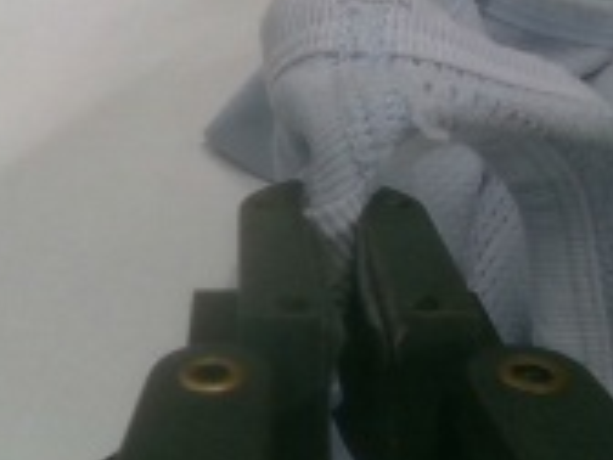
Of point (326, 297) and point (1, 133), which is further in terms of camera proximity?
point (1, 133)

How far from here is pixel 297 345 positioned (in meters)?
0.080

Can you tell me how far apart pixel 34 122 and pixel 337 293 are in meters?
0.231

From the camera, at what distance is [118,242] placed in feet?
0.915

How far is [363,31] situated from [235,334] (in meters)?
0.047

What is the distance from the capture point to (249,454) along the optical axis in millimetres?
62

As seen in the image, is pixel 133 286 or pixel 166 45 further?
pixel 166 45

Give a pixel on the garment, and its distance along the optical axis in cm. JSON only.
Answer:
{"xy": [574, 129], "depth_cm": 11.4}

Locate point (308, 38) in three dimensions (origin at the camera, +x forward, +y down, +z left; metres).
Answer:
(0.107, -0.026, 0.000)

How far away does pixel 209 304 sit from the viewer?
0.090m

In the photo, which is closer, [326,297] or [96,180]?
[326,297]

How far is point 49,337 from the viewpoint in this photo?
0.251 meters

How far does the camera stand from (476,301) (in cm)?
8.3

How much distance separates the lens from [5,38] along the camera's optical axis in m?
0.316

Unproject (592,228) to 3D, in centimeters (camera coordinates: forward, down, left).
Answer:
(12.5, 0.0, -4.4)

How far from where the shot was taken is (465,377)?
0.074 meters

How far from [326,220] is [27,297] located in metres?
0.183

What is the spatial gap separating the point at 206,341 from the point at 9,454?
171 mm
